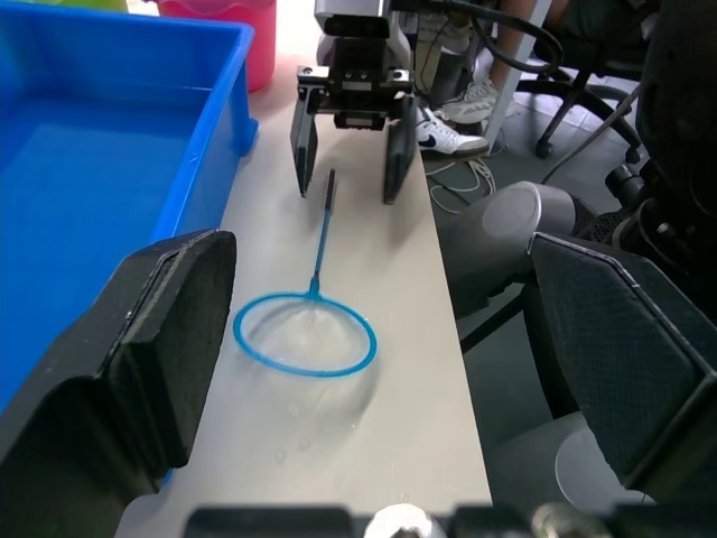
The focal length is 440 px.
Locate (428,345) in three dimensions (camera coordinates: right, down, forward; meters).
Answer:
(0.043, 0.045, 0.259)

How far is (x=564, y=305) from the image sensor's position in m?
0.084

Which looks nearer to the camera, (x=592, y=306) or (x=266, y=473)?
(x=592, y=306)

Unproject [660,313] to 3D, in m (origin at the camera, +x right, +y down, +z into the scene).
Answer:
(0.045, 0.007, 0.064)

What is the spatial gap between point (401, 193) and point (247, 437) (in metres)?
0.219

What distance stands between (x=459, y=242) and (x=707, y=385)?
1.377 ft

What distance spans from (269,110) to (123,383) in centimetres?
36.8

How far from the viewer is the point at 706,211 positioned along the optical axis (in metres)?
0.265

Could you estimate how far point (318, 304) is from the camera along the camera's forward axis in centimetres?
27.1

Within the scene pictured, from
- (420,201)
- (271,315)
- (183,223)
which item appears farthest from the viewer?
(420,201)

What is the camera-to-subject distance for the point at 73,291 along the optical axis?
9.49 inches

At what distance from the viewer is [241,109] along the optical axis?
0.299m

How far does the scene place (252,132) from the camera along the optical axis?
341 millimetres

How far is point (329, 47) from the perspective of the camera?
30.8 centimetres

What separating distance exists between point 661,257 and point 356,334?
242mm

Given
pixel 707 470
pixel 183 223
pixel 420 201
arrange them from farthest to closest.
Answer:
pixel 420 201
pixel 183 223
pixel 707 470

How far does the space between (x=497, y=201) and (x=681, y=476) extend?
1.317 ft

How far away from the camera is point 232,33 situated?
0.935 ft

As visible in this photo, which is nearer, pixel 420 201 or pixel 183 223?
pixel 183 223

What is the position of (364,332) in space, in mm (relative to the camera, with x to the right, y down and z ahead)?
(5, 38, 261)

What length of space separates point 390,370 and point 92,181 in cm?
23.0

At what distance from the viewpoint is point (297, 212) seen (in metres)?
0.317
